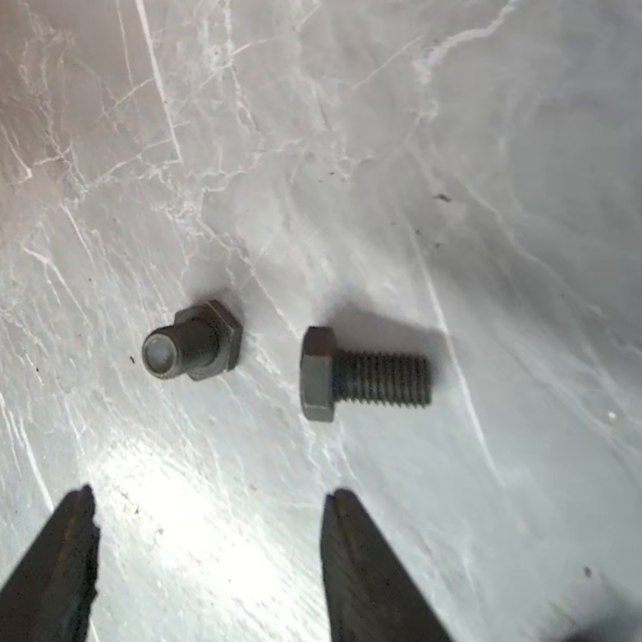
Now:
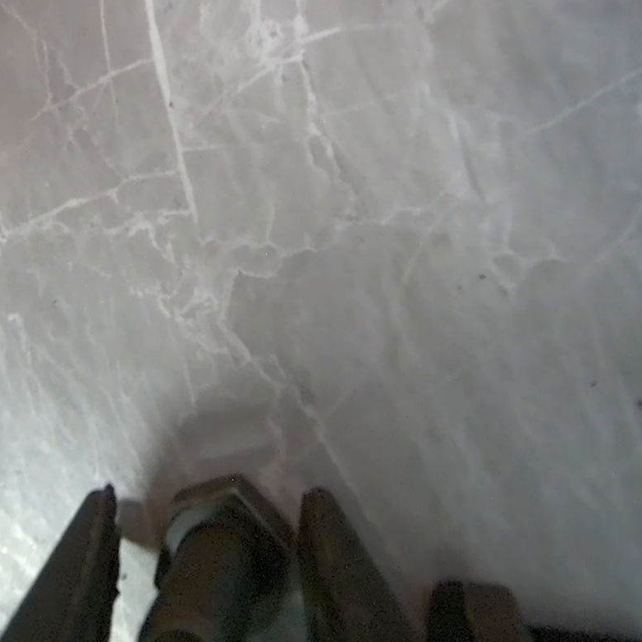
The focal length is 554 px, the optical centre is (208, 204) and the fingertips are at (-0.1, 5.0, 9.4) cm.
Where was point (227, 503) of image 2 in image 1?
[203, 309]
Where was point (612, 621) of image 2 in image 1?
[404, 348]
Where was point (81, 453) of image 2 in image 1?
[134, 299]
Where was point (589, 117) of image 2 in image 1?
[386, 73]
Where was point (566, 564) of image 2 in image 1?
[381, 323]
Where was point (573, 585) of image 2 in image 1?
[384, 333]
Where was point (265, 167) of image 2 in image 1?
[216, 129]
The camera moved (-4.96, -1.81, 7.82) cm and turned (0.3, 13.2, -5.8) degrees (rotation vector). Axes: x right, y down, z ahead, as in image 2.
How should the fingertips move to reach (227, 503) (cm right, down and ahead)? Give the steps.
In image 1: (203, 309)
Lens distortion: small
Corrected for the turn = (203, 309) rotated by (-0.3, -13.2, 5.8) degrees = (62, 308)
Disparity in y = 308 − 503 = -195 px
Pixels from centre = 308 − 204 = 104 px
Depth = (focal length × move down − pixels from centre × move ahead) / disparity = (554 × (-1.81) − 104 × 7.82) / (-195) = (-1002.74 − 813.28) / (-195) = -1816.02 / (-195) = 9.3 cm
Right of the camera ≈ 0.3 cm
Down from the camera ≈ 4.7 cm
Offset = (right, down, depth) − fingertips = (0.3, 4.7, 9.3) − (-0.1, 5.0, 9.4) = (0.4, -0.3, -0.1) cm
Between the fingers? yes
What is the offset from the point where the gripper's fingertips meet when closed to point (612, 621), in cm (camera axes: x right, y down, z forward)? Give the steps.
In image 1: (404, 348)
Lens distortion: small
Corrected for the turn = (404, 348) rotated by (-0.3, -13.2, 5.8) degrees = (255, 356)
Disparity in x = 255 − 612 = -357 px
Pixels from centre = 255 − 208 = 47 px
Depth = (focal length × move right − pixels from centre × move ahead) / disparity = (554 × (-4.96) − 47 × 7.82) / (-357) = (-2747.84 − 367.54) / (-357) = -3115.38 / (-357) = 8.7 cm
Right of the camera ≈ 6.4 cm
Down from the camera ≈ 6.2 cm
Offset = (right, down, depth) − fingertips = (6.4, 6.2, 8.7) − (-0.1, 5.0, 9.4) = (6.5, 1.2, -0.7) cm
Between the fingers? no
